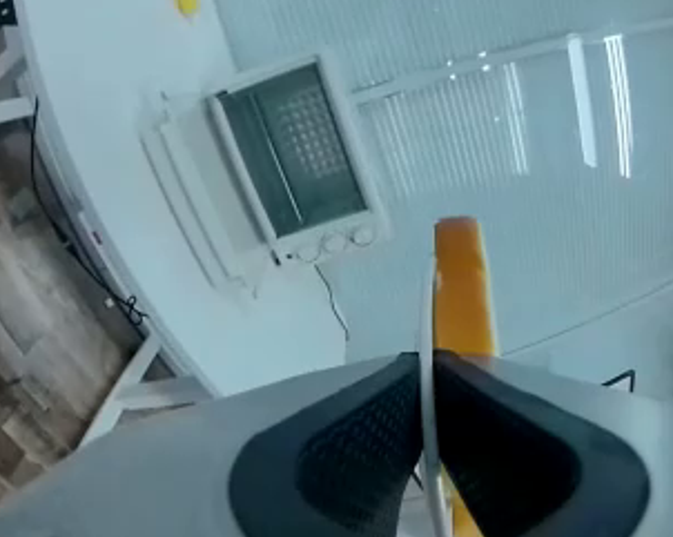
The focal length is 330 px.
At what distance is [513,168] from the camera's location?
0.879 meters

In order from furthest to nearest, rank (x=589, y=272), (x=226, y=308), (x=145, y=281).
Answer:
(x=589, y=272)
(x=226, y=308)
(x=145, y=281)

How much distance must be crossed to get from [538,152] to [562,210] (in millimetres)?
233

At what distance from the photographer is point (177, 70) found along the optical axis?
54.9 cm

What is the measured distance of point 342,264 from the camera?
1098 millimetres

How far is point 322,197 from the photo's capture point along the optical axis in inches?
37.41

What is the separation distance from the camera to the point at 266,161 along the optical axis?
2.397ft

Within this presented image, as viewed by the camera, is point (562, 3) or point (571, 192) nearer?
point (562, 3)

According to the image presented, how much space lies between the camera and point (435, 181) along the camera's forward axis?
36.49 inches

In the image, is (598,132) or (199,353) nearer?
(199,353)

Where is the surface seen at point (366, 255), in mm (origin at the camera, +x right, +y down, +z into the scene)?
(94, -41, 1073)

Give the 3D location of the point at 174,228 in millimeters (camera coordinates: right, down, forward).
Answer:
(-242, -52, 498)

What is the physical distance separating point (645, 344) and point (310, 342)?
1585 millimetres

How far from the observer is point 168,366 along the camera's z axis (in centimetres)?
138.7

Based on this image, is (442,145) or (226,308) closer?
(226,308)

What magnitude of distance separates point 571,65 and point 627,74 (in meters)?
0.220

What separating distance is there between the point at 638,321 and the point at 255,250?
1.602m

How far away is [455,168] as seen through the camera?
89.8 centimetres

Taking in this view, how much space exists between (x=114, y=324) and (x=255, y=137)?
94.5cm

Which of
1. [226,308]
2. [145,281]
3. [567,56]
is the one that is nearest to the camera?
[145,281]

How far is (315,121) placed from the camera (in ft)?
2.761

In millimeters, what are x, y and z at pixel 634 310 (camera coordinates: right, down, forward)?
(1261, 257, 1138)

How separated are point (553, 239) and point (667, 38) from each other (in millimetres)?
811
